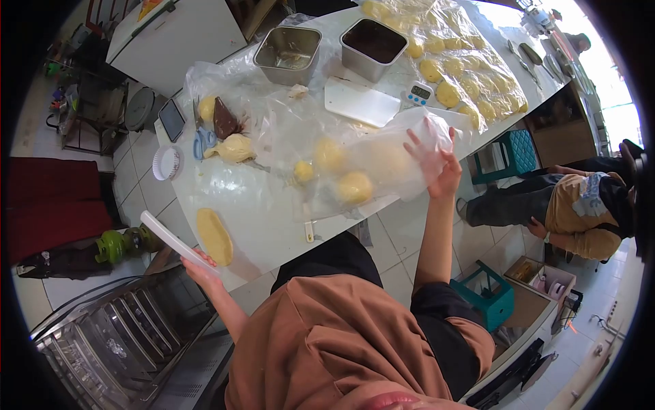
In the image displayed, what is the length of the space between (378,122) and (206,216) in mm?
487

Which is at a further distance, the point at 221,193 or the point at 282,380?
the point at 221,193

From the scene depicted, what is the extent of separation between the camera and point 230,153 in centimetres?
44.6

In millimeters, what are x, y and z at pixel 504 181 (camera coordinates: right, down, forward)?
(1428, -221, 1253)

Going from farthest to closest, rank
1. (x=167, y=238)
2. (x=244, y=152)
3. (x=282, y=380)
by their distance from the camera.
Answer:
(x=244, y=152) > (x=167, y=238) > (x=282, y=380)

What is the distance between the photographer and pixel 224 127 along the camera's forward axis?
1.459 feet

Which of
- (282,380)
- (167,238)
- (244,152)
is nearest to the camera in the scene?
(282,380)

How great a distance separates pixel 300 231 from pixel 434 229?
29.9cm

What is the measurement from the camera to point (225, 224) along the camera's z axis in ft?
1.64

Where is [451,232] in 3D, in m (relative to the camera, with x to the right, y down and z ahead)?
(0.243, 0.047, 0.363)

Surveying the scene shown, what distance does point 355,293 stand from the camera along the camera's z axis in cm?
25.1

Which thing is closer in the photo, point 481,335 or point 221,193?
point 481,335

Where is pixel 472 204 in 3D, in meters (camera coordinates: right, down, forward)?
(1.069, -0.036, 1.292)

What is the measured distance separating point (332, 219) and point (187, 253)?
341 millimetres

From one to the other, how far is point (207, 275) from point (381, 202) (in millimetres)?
429

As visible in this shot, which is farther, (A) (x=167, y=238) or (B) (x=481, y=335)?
(A) (x=167, y=238)

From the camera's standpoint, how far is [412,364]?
147 millimetres

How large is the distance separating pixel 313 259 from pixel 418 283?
26.6 cm

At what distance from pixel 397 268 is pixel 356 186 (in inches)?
44.02

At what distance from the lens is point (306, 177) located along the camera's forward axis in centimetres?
46.5

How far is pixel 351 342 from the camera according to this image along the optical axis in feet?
0.55

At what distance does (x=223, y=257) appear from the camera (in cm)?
49.6

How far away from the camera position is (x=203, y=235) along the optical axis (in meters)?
0.49
